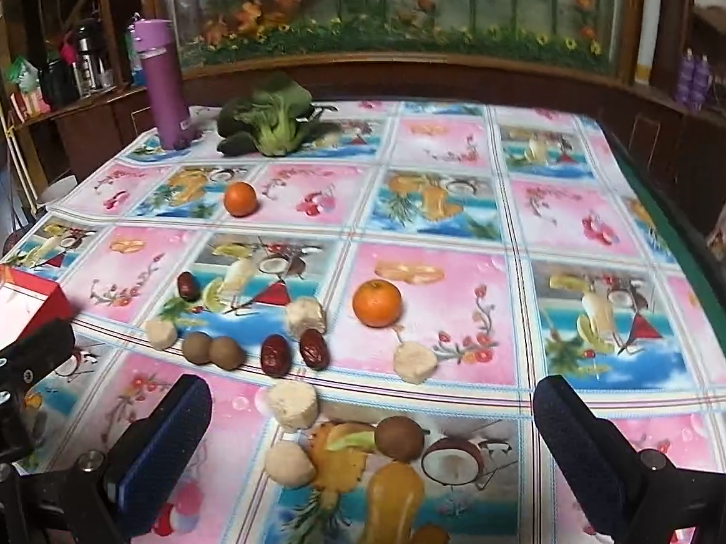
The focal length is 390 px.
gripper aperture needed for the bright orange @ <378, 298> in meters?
I'd say 0.032 m.

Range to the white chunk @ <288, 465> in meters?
Looks like 0.168 m.

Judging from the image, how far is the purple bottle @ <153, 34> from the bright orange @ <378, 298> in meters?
Roughly 0.514 m.

